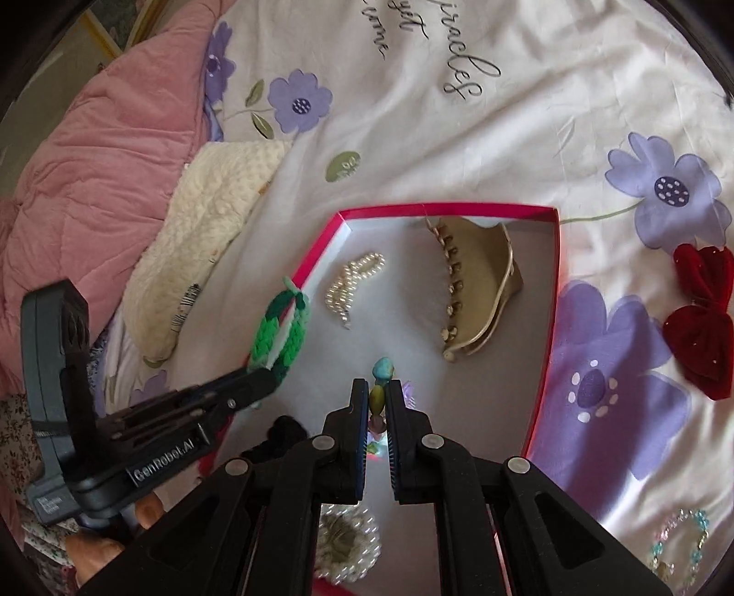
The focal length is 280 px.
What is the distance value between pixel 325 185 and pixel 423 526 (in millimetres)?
382

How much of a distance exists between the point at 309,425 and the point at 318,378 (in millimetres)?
37

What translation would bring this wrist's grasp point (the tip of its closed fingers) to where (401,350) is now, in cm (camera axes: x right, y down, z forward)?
(1.9, -1.1, 6.7)

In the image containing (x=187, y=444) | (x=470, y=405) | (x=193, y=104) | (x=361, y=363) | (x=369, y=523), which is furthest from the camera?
(x=193, y=104)

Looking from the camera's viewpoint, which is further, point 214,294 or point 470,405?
point 214,294

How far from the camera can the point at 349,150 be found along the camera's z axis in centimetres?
34.7

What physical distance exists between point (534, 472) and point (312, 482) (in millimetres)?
58

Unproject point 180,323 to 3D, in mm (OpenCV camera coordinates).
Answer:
(-282, 13, 346)

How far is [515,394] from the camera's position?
0.145 metres

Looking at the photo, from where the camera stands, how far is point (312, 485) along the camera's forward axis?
5.9 cm

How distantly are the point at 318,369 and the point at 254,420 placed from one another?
0.074 metres

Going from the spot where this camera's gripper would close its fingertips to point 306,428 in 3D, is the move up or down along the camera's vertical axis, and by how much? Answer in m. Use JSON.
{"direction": "down", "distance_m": 0.048}

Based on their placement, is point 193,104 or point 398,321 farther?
point 193,104

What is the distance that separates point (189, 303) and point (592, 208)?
50.1 cm

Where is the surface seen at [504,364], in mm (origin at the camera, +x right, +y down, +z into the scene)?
(80, 30, 158)

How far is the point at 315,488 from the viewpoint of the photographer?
61 millimetres

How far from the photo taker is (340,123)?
0.366 meters

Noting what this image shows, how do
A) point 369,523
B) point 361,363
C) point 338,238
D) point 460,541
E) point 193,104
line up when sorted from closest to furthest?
point 460,541 < point 369,523 < point 361,363 < point 338,238 < point 193,104

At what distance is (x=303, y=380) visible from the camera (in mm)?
218

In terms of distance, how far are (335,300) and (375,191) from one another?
0.138 m

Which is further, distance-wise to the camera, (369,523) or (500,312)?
(500,312)

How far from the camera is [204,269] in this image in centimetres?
37.2

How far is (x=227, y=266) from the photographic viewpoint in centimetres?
37.6

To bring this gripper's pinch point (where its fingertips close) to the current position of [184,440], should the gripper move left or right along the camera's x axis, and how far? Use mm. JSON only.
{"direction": "left", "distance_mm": 82}

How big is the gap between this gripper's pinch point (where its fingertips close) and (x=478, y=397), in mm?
68

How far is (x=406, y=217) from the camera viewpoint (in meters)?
0.249

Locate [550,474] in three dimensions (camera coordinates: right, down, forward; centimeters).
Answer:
(9.7, 8.7, 11.4)
